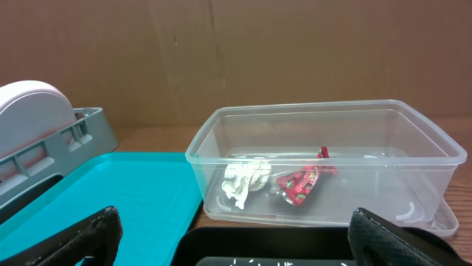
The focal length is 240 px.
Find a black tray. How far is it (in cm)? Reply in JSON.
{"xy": [220, 240], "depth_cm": 28.0}
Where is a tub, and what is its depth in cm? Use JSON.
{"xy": [324, 111], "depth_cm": 42.0}
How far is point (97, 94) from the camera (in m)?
0.695
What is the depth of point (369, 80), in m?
0.541
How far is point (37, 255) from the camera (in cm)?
5.9
